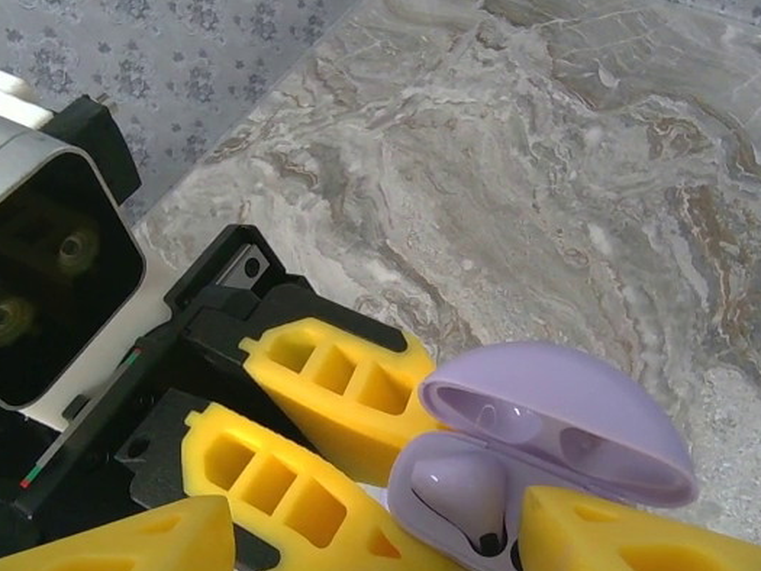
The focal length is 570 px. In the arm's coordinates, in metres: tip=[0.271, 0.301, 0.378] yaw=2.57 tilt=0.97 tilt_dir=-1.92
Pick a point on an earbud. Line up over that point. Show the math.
Earbud: at (461, 497)
Spot straight below the gripper: (390, 522)
Offset right in the image ≈ 0.013 m
Offset up in the image ≈ 0.004 m
Image right, in the arm's axes = (cos(yaw), sin(yaw)) = (cos(2.57), sin(2.57)) = (-0.841, 0.541)
Image up, in the arm's axes = (-sin(yaw), cos(yaw)) = (-0.541, -0.841)
Move = offset right · image right + offset up · image up = 0.013 · (-0.841, 0.541) + 0.004 · (-0.541, -0.841) = (-0.013, 0.004) m
Target = tip + move = (0.271, 0.301) + (-0.013, 0.004) = (0.258, 0.305) m
Length of the move = √((-0.013)² + 0.004²) = 0.014 m
Lined up before the move (within 0.02 m)? 0.014 < 0.02, so yes
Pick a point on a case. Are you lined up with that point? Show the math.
Case: at (563, 418)
Spot straight below the gripper: (390, 522)
Offset right in the image ≈ 0.032 m
Offset up in the image ≈ 0.013 m
Image right, in the arm's axes = (cos(yaw), sin(yaw)) = (cos(2.57), sin(2.57)) = (-0.841, 0.541)
Image up, in the arm's axes = (-sin(yaw), cos(yaw)) = (-0.541, -0.841)
Move = offset right · image right + offset up · image up = 0.032 · (-0.841, 0.541) + 0.013 · (-0.541, -0.841) = (-0.034, 0.006) m
Target = tip + move = (0.271, 0.301) + (-0.034, 0.006) = (0.237, 0.307) m
Length of the move = √((-0.034)² + 0.006²) = 0.035 m
Lined up (within 0.02 m)? 0.035 ≥ 0.02, so no
